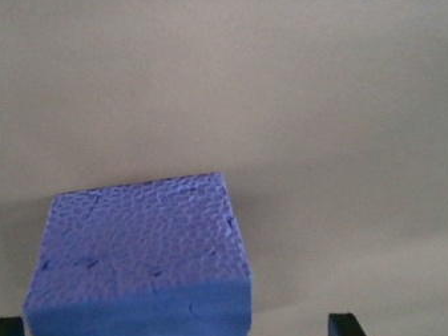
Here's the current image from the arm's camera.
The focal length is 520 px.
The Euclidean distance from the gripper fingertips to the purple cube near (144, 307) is 0.03m.
